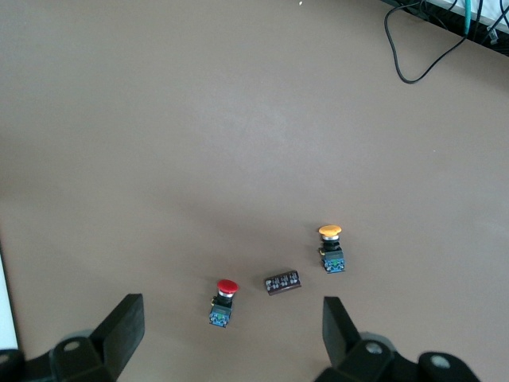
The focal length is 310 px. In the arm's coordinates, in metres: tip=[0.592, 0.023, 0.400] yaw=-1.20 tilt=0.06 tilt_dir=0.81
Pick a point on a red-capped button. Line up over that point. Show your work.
Red-capped button: pixel (228, 286)
Going straight down, the gripper lands at: (254, 211)
Offset right in the picture ≈ -0.048 m
Offset up in the picture ≈ -0.135 m
Picture right, in the arm's axes = (cos(yaw), sin(yaw)) = (cos(-1.20), sin(-1.20)) = (0.362, -0.932)
Picture up, in the arm's axes = (-sin(yaw), cos(yaw)) = (0.932, 0.362)
Move = offset right * picture right + offset up * picture up = -0.048 * (0.362, -0.932) + (-0.135) * (0.932, 0.362) = (-0.143, -0.004) m
Goal = tip + move = (0.592, 0.023) + (-0.143, -0.004) = (0.449, 0.019) m
Distance to move = sqrt((-0.143)^2 + (-0.004)^2) = 0.143 m
Already lined up (within 0.02 m)? 0.143 >= 0.02, so no
